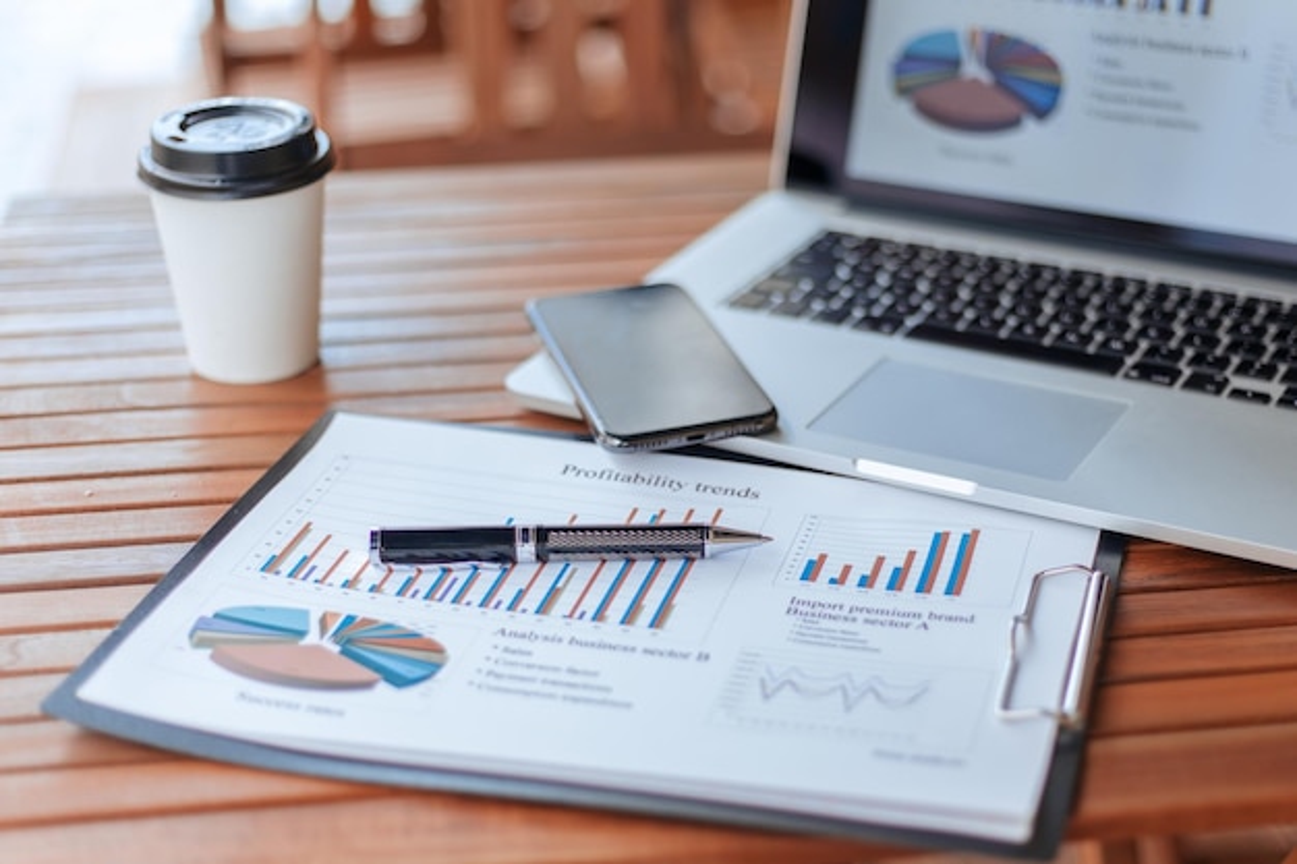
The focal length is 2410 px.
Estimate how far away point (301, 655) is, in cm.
76.5
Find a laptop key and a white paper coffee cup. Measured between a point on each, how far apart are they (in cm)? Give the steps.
Laptop key: pixel (1018, 349), depth ≈ 95.0 cm
White paper coffee cup: pixel (241, 233), depth ≈ 91.5 cm
Gap across the image ≈ 30.4 cm
Depth gap = 95.0 - 91.5 = 3.5 cm
Straight-line distance = sqrt(gap across the image^2 + depth gap^2) = sqrt(30.4^2 + 3.5^2) = 30.6 cm
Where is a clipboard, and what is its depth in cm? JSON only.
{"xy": [632, 796], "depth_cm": 71.4}
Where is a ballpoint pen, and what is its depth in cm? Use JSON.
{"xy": [556, 543], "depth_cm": 81.5}
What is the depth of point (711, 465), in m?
0.881
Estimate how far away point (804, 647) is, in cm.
77.2
